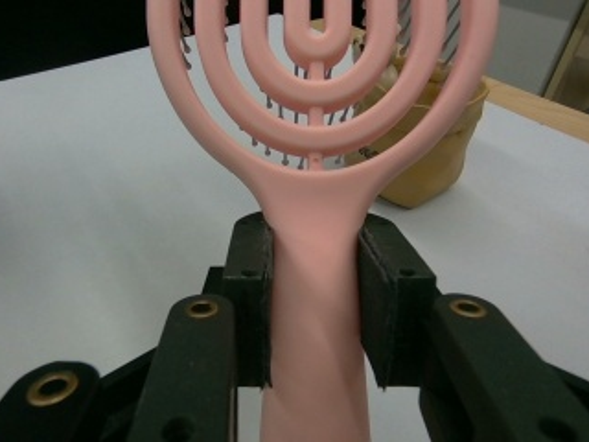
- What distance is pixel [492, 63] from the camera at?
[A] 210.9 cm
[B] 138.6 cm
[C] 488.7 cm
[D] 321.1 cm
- B
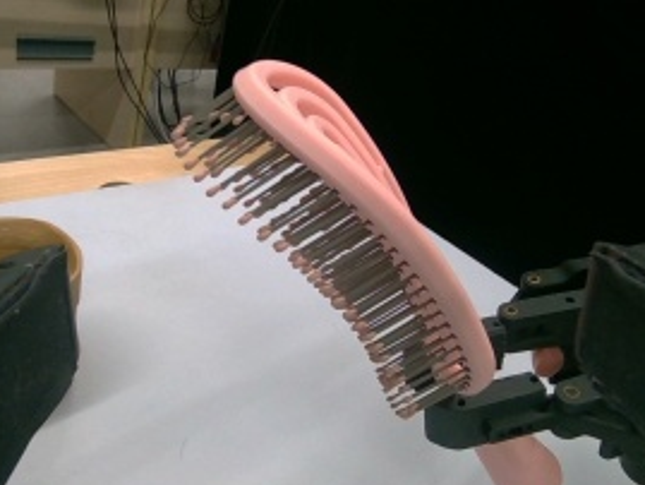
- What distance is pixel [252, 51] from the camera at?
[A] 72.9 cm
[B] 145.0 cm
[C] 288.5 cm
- B
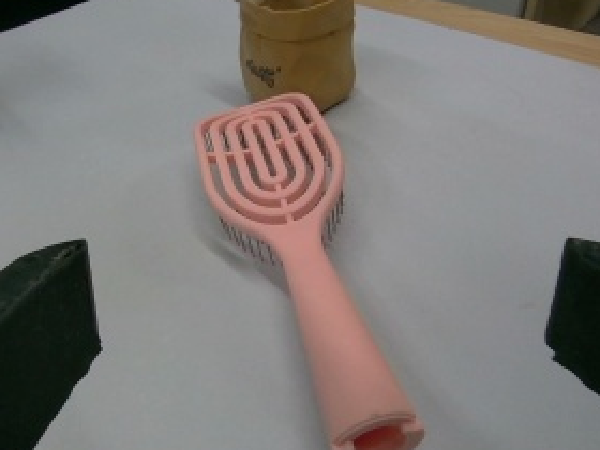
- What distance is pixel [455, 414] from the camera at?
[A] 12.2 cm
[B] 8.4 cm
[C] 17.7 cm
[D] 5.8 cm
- C
